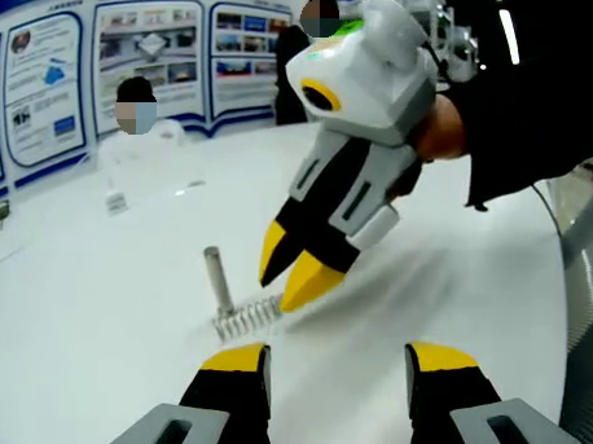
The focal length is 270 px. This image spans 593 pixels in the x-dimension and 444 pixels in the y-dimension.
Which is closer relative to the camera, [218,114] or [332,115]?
[332,115]

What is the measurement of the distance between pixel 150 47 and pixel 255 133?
57.11 inches

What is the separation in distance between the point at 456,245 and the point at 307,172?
0.195 metres

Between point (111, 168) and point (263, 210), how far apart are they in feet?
2.364

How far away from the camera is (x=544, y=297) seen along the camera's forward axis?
17.1 centimetres

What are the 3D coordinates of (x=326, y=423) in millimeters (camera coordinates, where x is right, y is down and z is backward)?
(13, 112, -121)

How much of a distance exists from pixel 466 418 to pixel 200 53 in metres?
2.491

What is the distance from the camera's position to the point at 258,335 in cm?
18.6

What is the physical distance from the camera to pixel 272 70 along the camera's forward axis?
7.913 feet

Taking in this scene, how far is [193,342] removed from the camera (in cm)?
18.0

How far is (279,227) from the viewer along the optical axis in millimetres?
197

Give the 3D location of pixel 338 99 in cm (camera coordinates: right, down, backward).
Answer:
(2.1, -6.6, -13.5)

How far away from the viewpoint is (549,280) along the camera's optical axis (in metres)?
0.188

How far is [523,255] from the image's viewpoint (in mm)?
233

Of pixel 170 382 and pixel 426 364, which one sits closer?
pixel 426 364

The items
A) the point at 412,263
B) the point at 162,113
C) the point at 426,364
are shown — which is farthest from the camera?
the point at 162,113

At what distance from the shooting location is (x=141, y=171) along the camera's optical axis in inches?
26.49

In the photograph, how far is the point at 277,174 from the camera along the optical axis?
0.543m

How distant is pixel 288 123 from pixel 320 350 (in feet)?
5.128

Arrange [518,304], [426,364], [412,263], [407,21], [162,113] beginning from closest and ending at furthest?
1. [426,364]
2. [407,21]
3. [518,304]
4. [412,263]
5. [162,113]

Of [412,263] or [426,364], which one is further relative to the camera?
[412,263]

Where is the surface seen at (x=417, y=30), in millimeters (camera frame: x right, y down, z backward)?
(60, -102, -108)

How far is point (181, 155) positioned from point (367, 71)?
2.650 ft
